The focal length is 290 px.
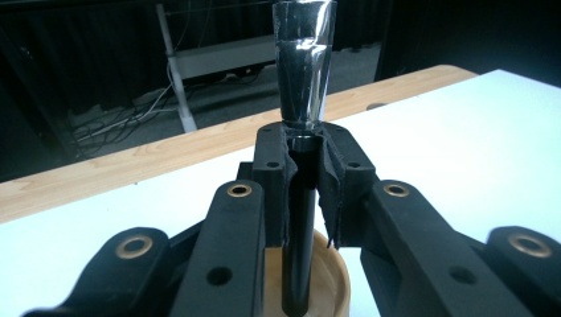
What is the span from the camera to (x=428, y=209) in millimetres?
66

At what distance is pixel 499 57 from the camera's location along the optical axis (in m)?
0.880

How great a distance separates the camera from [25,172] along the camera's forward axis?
1114mm

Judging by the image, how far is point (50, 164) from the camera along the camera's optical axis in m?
1.193

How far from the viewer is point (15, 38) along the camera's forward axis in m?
1.047

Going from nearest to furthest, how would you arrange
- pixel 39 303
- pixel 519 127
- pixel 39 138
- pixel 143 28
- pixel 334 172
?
pixel 334 172 → pixel 39 303 → pixel 519 127 → pixel 39 138 → pixel 143 28

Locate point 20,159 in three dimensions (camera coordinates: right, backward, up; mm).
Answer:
(-993, -1088, -1)

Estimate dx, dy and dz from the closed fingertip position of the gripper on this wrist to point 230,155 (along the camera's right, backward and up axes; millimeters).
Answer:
(-66, -214, 6)

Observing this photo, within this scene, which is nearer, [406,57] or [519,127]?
[519,127]

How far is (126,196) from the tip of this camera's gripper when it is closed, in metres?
0.233

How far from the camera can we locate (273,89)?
6.610ft

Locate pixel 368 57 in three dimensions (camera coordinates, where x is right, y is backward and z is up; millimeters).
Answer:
(750, -2444, 866)

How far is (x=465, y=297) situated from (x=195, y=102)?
1968 millimetres

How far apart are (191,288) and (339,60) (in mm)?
2577

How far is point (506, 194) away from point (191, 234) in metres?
0.306

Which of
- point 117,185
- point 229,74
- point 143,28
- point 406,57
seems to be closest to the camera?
point 117,185

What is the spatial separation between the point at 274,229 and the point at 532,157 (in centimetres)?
36.0

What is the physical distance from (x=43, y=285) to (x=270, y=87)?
192.0 centimetres

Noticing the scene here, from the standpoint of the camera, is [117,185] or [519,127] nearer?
[117,185]

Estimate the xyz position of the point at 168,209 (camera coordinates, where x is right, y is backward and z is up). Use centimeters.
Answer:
(-10.2, -26.2, -4.6)

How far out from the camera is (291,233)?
101 millimetres

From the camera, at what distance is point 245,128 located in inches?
15.83

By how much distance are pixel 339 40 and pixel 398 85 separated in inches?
80.02

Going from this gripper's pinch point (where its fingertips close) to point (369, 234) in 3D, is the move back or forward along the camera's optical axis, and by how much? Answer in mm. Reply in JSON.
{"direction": "back", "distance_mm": 34}

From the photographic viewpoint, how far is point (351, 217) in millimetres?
81

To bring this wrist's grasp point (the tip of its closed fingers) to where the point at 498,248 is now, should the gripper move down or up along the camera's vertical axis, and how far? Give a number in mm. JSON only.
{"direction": "down", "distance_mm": 16}

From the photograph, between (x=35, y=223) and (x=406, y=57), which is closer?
(x=35, y=223)
